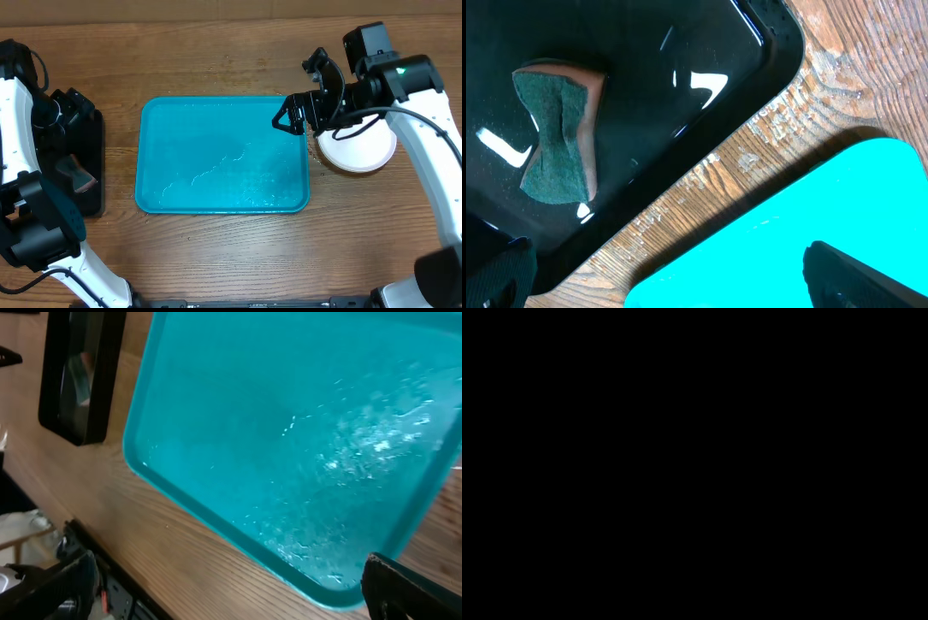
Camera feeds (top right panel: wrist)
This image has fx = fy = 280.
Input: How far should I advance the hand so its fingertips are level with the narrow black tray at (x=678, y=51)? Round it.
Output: About 5 in along the axis.
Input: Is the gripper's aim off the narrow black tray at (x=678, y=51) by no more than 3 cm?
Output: Nope
